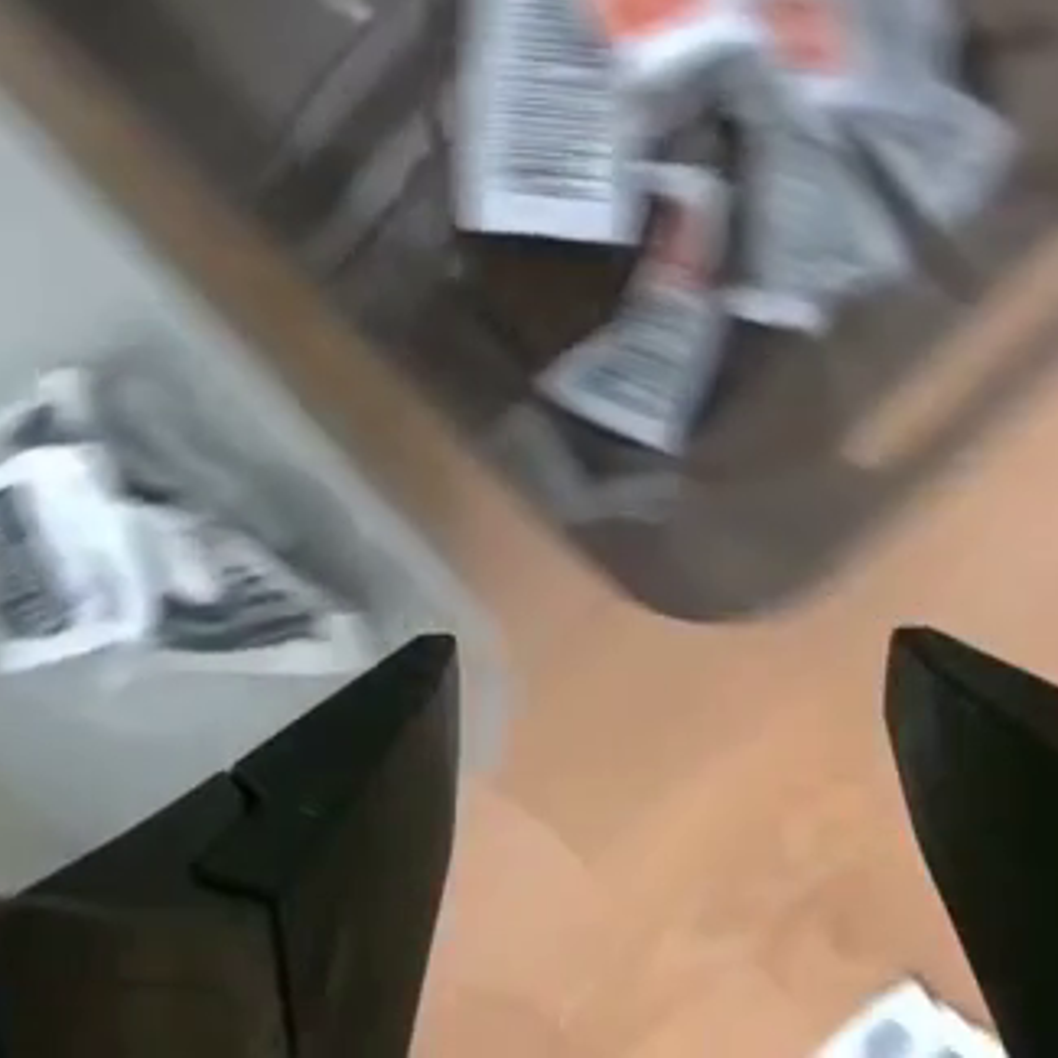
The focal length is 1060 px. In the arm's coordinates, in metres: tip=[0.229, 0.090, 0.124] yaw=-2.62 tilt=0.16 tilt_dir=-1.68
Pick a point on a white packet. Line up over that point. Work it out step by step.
White packet: pixel (636, 372)
Where the gripper would land: (560, 445)
Error right in the picture: about 0.016 m
Error up in the picture: about 0.016 m
Picture right, in the arm's axes = (cos(yaw), sin(yaw)) = (cos(-2.62), sin(-2.62)) = (-0.867, -0.498)
Picture up, in the arm's axes = (-sin(yaw), cos(yaw)) = (0.498, -0.867)
Move = error right * picture right + error up * picture up = 0.016 * (-0.867, -0.498) + 0.016 * (0.498, -0.867) = (-0.006, -0.022) m
Goal = tip + move = (0.229, 0.090) + (-0.006, -0.022) = (0.223, 0.068) m
Length of the move = sqrt((-0.006)^2 + (-0.022)^2) = 0.023 m
Lined up before moving (within 0.02 m)? 0.023 >= 0.02, so no
